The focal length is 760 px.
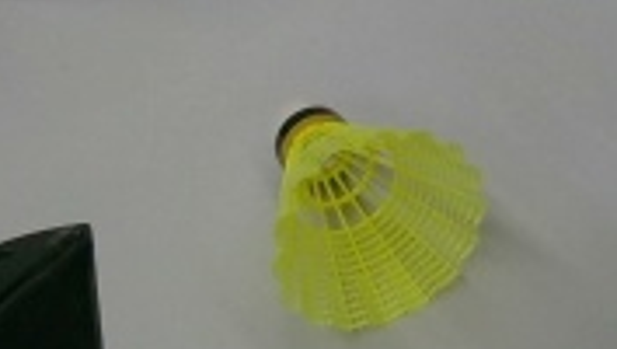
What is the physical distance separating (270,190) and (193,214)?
0.03m

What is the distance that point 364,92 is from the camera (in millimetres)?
291

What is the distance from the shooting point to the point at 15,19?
36.0 cm

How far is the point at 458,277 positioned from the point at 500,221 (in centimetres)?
2.5

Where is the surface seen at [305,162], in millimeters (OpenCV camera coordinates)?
(0, -3, 223)

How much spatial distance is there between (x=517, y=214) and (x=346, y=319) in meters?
0.07

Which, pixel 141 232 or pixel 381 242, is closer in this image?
pixel 381 242

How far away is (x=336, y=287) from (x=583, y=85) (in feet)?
0.40

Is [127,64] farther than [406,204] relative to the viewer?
Yes

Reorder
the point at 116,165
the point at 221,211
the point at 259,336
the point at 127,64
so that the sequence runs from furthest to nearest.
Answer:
1. the point at 127,64
2. the point at 116,165
3. the point at 221,211
4. the point at 259,336

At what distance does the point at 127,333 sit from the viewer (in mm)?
242

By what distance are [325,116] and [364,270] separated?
5.2 cm

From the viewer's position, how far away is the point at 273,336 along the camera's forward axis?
0.756ft

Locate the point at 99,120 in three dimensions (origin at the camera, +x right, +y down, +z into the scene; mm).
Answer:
(-80, -21, 306)

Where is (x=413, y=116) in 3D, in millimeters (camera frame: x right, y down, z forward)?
(39, -21, 277)

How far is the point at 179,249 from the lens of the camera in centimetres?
25.9

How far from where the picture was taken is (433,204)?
0.23 metres

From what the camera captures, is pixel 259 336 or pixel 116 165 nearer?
pixel 259 336

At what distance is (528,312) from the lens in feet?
0.72

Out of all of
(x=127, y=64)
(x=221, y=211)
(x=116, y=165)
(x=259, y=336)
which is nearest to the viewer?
(x=259, y=336)

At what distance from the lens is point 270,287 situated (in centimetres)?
24.2

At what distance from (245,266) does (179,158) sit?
0.06 meters

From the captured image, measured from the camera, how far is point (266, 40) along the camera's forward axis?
32.0 centimetres
